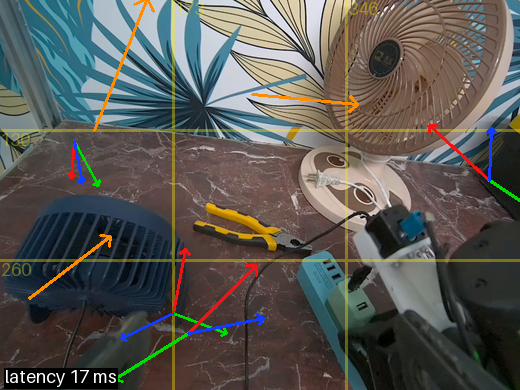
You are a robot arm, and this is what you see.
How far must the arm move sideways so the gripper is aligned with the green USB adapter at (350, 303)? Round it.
Right 8 cm.

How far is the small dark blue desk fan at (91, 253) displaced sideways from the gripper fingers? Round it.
Left 14 cm.

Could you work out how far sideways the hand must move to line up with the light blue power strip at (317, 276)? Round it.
Right 6 cm.

